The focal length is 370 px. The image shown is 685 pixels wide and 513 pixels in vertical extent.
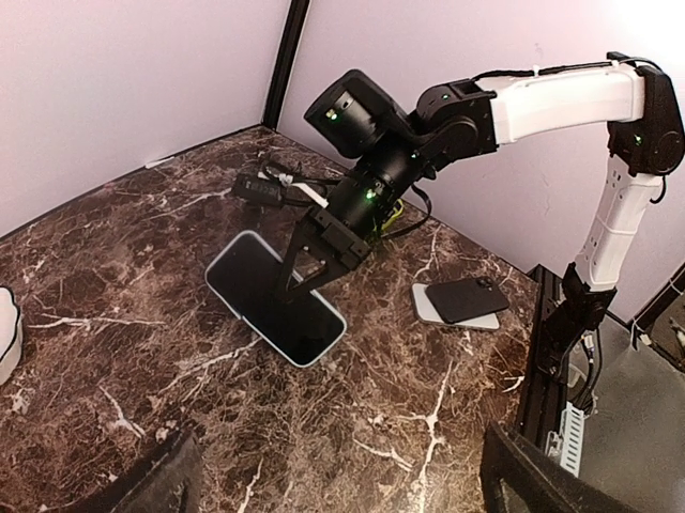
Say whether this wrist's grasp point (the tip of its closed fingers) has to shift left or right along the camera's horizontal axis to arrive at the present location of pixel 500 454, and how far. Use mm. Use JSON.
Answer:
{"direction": "right", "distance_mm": 41}

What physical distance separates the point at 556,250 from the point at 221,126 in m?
0.773

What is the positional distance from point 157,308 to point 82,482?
0.710ft

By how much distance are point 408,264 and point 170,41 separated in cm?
55.0

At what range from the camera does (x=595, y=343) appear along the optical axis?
0.561 meters

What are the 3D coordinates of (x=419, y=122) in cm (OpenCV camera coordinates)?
(7.8, -12.4, 31.5)

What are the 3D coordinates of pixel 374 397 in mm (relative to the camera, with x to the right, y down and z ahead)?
(45, 157, 393)

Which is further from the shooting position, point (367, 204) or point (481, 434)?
point (481, 434)

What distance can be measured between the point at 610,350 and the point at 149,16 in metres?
1.014

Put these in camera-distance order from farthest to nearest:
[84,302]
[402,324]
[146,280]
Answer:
[402,324] > [146,280] > [84,302]

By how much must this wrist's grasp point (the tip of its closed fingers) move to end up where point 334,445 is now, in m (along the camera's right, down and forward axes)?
(-0.002, 0.134, 0.245)

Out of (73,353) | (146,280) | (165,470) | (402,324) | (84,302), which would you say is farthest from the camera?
(402,324)

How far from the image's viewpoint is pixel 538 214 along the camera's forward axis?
0.676 meters

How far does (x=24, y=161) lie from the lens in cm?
38.1

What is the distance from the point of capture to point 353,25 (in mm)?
676

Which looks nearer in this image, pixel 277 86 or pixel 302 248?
pixel 302 248

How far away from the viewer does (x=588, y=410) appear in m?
0.445

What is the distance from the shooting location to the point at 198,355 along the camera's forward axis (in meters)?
0.369

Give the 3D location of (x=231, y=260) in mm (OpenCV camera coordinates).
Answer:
(-107, 2, 375)

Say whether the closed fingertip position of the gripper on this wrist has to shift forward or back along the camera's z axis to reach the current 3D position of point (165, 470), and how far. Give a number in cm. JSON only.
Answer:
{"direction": "back", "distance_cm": 2.2}

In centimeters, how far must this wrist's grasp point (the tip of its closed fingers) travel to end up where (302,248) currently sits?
25.9

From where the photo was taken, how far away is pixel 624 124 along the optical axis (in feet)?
1.005

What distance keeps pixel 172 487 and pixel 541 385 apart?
21.29 inches

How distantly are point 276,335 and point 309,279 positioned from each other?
2.95 inches

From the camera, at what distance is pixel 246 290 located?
37.7 cm

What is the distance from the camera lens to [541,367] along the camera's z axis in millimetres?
481
